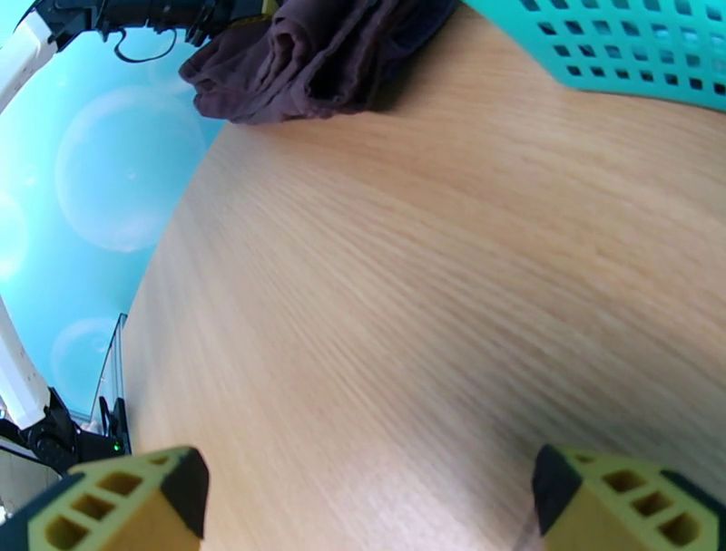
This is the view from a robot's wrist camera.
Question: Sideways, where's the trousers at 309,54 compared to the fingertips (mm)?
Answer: 44 to the left

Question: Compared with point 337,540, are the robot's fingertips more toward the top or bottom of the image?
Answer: top

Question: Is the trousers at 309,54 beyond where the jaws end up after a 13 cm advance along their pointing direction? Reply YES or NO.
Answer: YES

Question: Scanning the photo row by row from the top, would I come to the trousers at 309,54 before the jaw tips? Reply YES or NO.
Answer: YES

